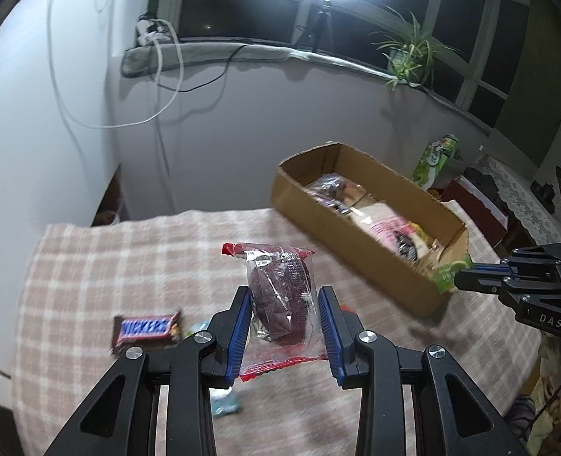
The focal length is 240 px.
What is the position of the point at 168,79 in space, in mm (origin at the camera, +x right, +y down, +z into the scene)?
(-268, -355, 433)

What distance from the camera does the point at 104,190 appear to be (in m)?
0.449

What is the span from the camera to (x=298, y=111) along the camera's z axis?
58.8 centimetres

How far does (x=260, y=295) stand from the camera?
102mm

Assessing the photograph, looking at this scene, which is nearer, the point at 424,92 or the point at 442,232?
the point at 442,232

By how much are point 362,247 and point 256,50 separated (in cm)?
50.9

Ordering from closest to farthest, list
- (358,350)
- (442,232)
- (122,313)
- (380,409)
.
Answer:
(380,409) → (358,350) → (122,313) → (442,232)

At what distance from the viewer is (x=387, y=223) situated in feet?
0.843

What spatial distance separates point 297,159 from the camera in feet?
1.000

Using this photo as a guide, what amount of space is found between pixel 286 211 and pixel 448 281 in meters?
0.204

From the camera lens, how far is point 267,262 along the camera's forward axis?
11.1 centimetres

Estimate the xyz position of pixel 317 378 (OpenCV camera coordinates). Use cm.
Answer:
(3.1, 12.9, 17.0)

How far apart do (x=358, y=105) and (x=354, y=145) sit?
140 mm

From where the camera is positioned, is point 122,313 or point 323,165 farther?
point 323,165

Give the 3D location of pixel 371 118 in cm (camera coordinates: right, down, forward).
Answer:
(28.6, -35.0, 64.8)

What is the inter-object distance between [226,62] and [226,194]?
0.406 m

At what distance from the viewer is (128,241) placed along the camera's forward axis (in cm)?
23.1

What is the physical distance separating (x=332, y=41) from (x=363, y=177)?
1.486ft

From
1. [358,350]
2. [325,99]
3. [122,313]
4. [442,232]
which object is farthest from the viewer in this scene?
[325,99]

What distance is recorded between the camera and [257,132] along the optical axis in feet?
1.997

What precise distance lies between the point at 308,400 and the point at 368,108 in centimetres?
73.4

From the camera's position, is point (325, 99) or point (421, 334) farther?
point (325, 99)

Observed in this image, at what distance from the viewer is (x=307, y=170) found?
0.340m
